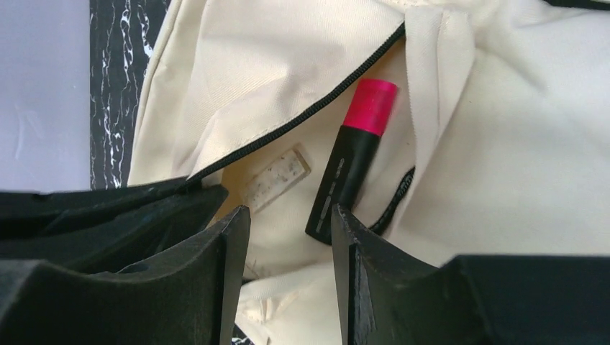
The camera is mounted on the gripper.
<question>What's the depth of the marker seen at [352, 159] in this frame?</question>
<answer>7.3 inches.</answer>
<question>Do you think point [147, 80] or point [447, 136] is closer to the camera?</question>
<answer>Point [447, 136].</answer>
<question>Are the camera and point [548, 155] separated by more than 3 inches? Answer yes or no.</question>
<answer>Yes.</answer>
